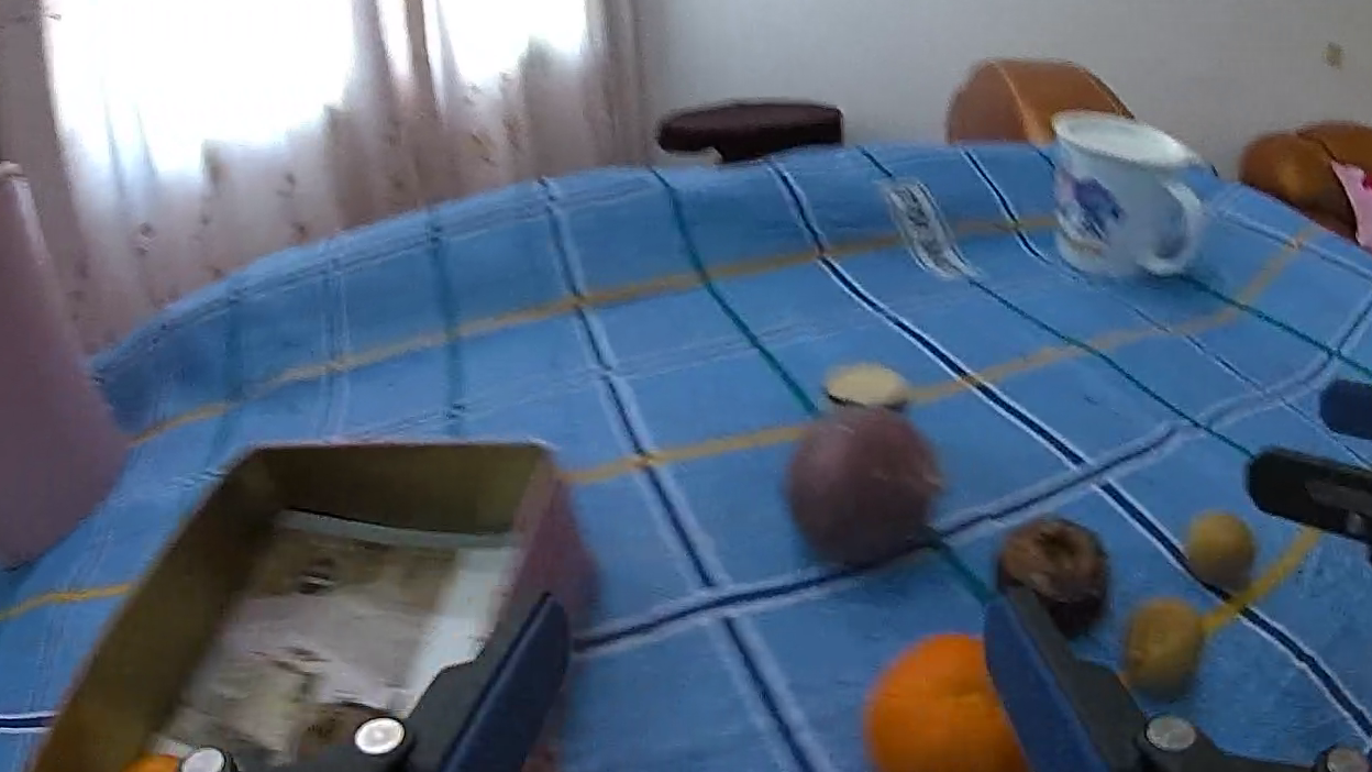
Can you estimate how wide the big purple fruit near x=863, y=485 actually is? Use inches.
About 1.9 inches.
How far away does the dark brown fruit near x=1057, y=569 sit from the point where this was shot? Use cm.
About 18.4 centimetres.
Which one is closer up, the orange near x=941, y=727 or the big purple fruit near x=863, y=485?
The orange.
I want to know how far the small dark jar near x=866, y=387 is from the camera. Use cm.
About 25.4 centimetres.
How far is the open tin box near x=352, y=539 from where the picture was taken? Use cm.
About 22.3 centimetres.
